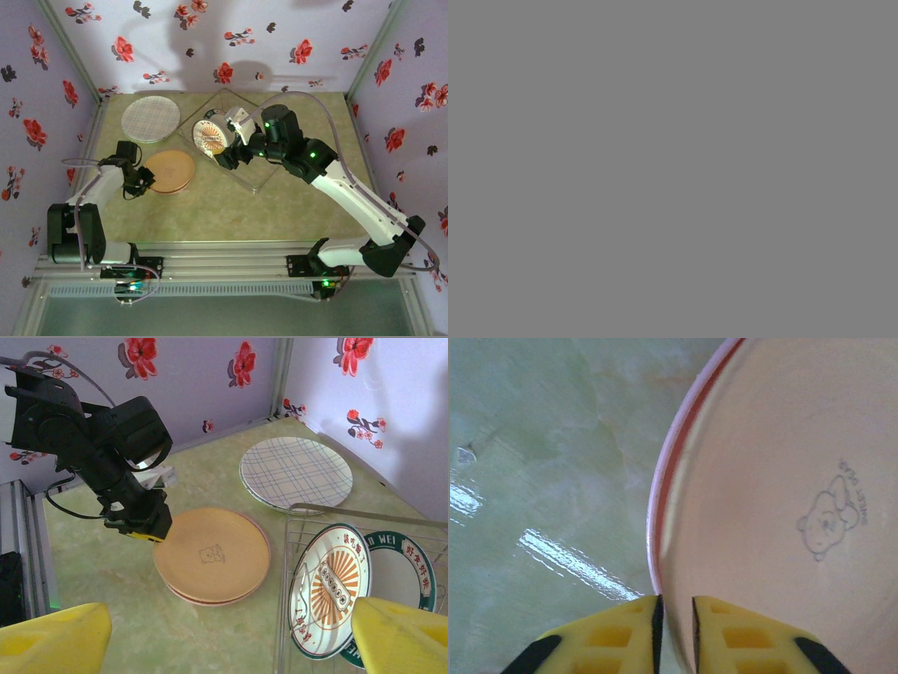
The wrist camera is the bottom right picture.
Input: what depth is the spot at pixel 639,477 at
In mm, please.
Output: ~121 mm
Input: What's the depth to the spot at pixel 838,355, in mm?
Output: ~115 mm
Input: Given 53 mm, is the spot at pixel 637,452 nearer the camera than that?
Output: no
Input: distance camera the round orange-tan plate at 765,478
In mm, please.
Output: ~124 mm
